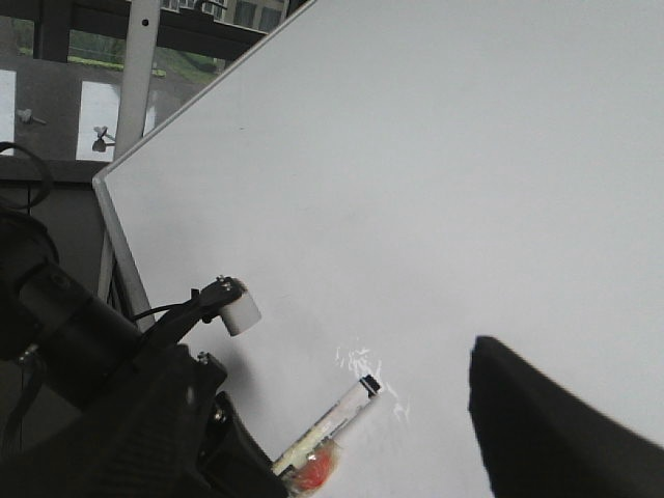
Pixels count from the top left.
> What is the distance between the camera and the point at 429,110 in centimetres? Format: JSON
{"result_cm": 53.0}
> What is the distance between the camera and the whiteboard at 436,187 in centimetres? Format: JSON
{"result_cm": 46.6}
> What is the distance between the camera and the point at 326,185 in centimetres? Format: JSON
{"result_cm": 54.1}
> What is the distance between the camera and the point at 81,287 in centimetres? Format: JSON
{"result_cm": 30.2}
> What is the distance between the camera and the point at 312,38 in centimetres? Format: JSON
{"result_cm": 74.3}
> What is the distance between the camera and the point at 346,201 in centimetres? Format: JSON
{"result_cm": 51.2}
